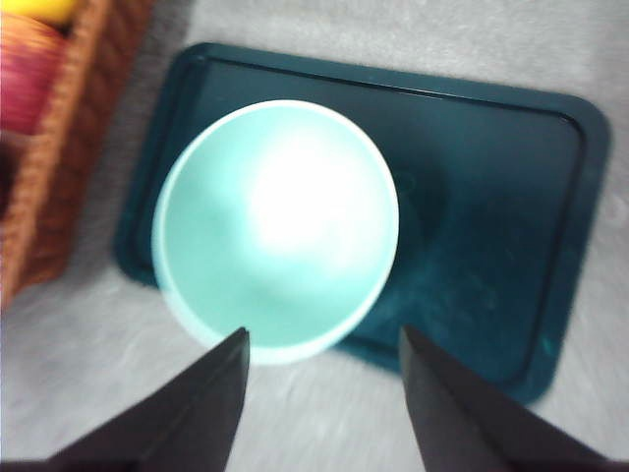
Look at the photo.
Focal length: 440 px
**Question:** What is the separation between the fingertips and the bowl at pixel x=276, y=226? In meters, please.
**Answer:** 0.148 m.

